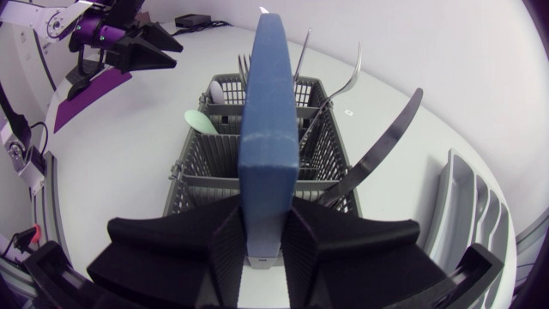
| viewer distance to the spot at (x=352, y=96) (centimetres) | 44.8 |
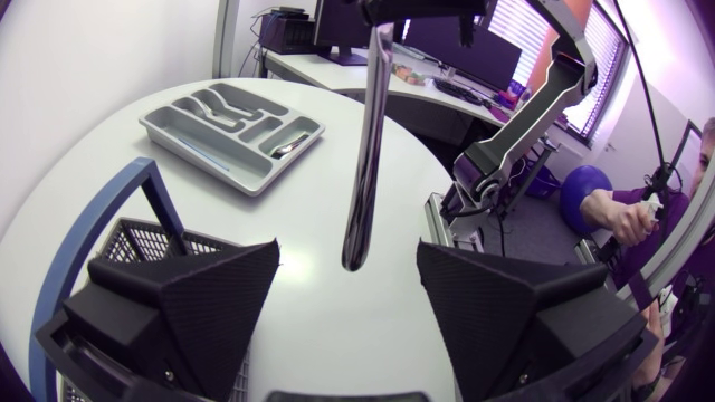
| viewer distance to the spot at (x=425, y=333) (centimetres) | 29.1 |
